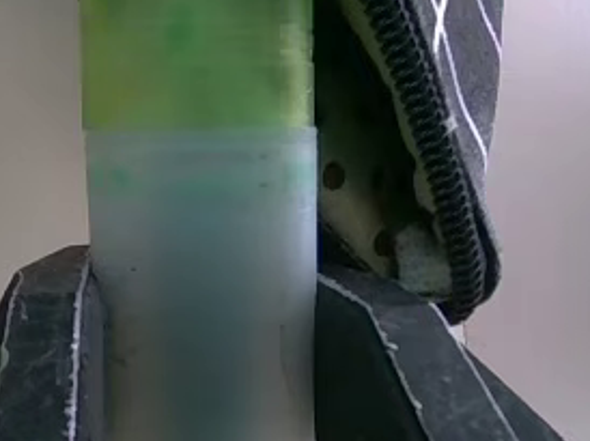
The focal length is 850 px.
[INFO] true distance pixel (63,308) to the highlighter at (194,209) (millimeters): 17
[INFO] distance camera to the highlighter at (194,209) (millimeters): 85
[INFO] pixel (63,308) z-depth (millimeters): 77
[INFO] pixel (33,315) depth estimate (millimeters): 75
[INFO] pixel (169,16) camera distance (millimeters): 82
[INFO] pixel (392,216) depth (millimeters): 105
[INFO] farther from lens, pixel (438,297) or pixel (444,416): pixel (438,297)
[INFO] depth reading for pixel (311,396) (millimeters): 93
